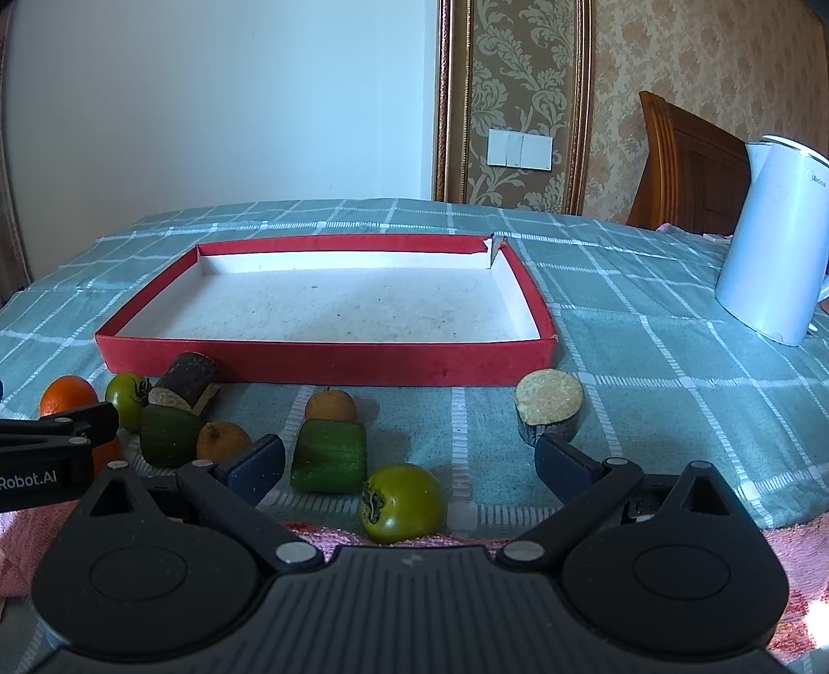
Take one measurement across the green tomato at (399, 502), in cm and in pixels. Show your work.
Real size ≈ 3.2 cm
Edges: (358, 511), (443, 493)
Size in the image = √((443 - 358)² + (511 - 493)²) = 87 px
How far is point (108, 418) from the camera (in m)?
0.114
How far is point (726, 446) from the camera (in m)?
0.181
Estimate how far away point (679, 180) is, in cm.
84.1
